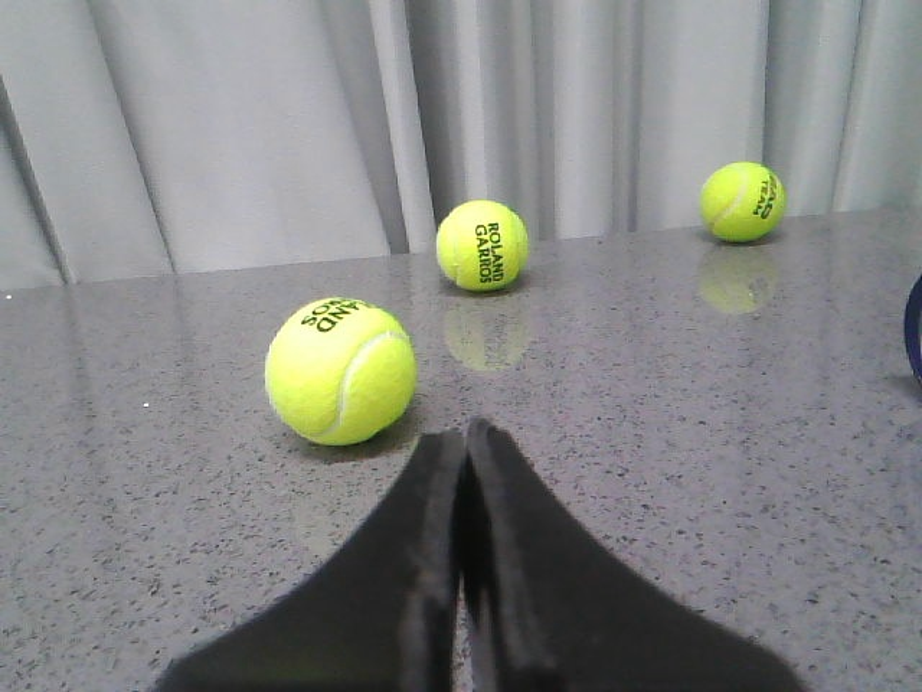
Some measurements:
Q1. How much jaw opening does the tennis ball near x=340, y=364 require?
A1. 6.7 cm wide.

Q2. please estimate depth for the tennis ball near x=340, y=364
A2. Maybe 30.2 cm.

